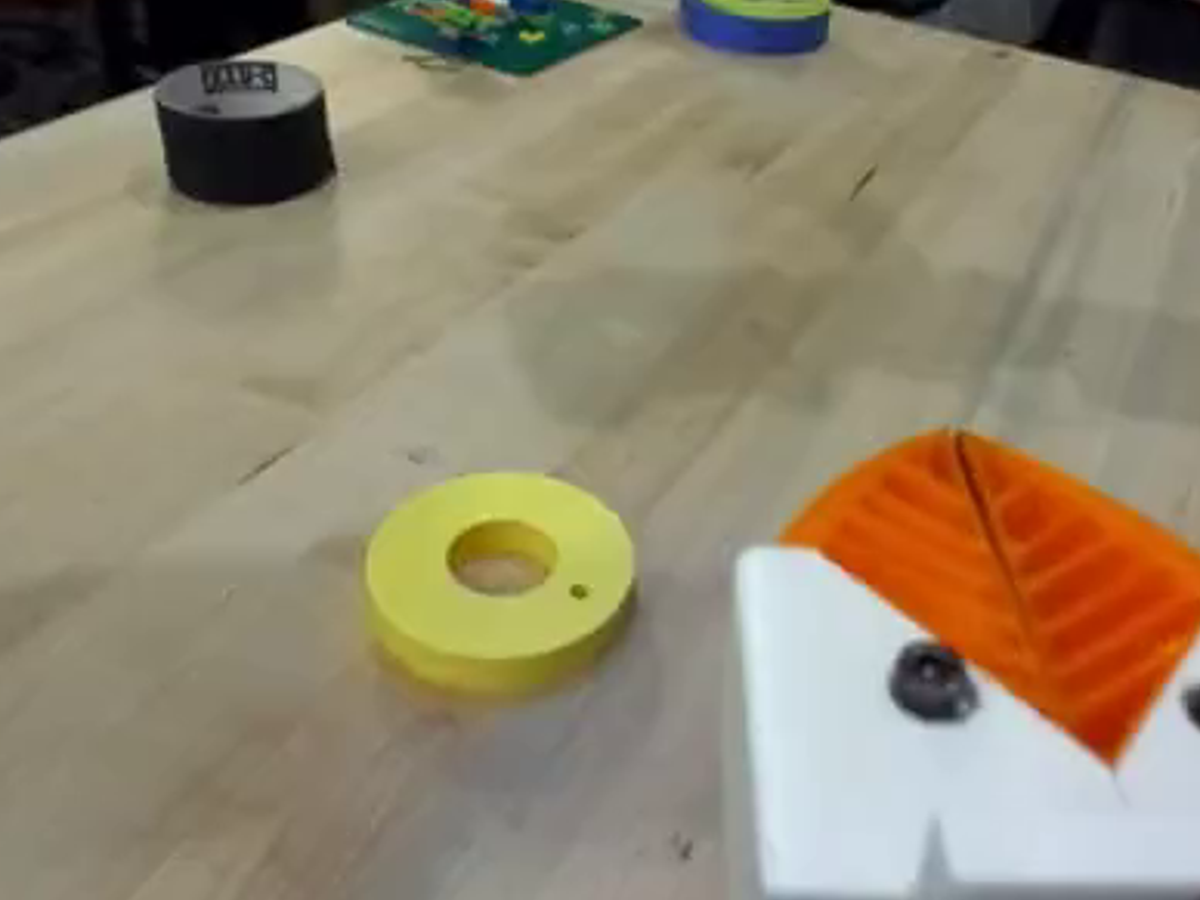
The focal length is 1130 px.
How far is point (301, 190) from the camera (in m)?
0.599
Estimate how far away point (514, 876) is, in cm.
29.8
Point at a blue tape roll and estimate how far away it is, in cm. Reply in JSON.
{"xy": [731, 32], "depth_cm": 84.4}
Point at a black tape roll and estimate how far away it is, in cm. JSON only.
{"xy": [242, 109], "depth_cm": 57.2}
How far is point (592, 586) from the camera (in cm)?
36.6
